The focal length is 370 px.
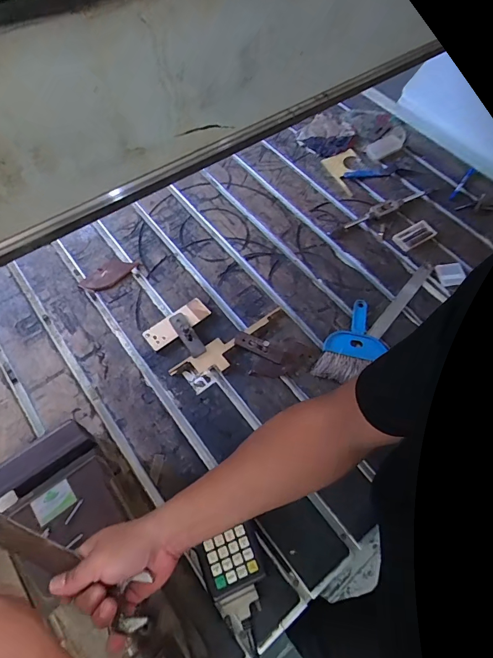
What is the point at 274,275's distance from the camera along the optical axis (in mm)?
802

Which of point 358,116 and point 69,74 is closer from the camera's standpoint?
point 69,74

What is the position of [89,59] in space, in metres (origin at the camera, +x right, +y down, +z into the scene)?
(-0.144, -0.247, 0.342)

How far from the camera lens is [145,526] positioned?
1.192ft

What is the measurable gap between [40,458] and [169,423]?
0.201 m

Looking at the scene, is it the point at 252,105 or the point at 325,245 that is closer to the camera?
the point at 252,105

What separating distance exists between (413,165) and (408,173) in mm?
43

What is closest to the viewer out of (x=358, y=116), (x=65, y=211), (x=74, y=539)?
(x=65, y=211)

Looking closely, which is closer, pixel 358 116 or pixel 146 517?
pixel 146 517

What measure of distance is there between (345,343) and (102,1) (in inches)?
23.39

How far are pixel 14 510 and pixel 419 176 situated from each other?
1.092 m

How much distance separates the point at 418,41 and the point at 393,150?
0.341m

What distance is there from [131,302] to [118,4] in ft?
1.670

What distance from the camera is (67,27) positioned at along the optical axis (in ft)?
1.017

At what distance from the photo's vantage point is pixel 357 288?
0.791 meters

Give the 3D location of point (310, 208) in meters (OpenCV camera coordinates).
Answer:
(0.155, -0.289, 0.897)

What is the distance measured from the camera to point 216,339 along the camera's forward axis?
71.3cm

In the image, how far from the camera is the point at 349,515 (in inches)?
23.25

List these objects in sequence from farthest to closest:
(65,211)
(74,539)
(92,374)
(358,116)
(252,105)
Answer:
(358,116), (92,374), (252,105), (74,539), (65,211)

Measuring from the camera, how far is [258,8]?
412 mm

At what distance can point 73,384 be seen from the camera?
26.43 inches

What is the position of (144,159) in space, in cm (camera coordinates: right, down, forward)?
(-12.0, -20.0, 44.0)

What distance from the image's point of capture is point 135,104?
0.396m
